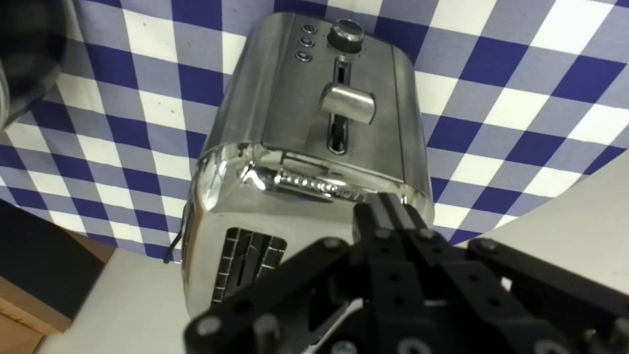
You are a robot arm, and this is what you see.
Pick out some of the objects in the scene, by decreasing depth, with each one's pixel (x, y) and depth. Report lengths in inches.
blue checkered tablecloth: [521, 102]; 13.5 in
dark glossy pot: [33, 39]; 11.2 in
silver metal toaster: [315, 118]; 8.2 in

